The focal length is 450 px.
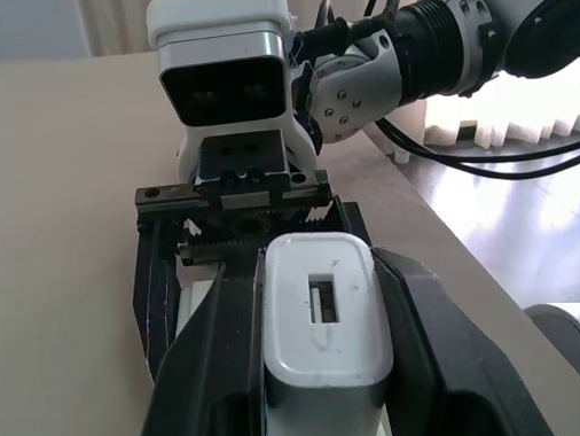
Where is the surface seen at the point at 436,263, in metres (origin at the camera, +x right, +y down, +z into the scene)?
(0.073, 0.023, 0.228)

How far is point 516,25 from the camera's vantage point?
25.7cm

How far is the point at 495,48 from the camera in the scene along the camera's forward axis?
10.49 inches

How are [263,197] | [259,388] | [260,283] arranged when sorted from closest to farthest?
1. [259,388]
2. [260,283]
3. [263,197]

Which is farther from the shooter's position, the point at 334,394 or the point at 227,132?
the point at 227,132

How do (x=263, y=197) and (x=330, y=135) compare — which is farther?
(x=330, y=135)

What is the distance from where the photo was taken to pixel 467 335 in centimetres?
7.0

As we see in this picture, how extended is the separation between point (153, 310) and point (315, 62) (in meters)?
0.17

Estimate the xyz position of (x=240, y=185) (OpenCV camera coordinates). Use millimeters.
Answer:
(-19, -12, 169)

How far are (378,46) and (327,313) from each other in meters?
0.21

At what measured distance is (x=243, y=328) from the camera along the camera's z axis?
0.237 feet

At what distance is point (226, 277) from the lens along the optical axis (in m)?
0.09

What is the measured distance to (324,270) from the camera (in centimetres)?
8.9

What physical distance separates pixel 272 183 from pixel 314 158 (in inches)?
1.30

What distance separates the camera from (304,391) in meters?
0.07

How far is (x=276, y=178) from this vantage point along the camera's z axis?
0.555 feet

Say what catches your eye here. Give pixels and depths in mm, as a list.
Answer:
- white charger (321, 351): 74 mm

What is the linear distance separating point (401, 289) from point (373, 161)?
0.832 ft
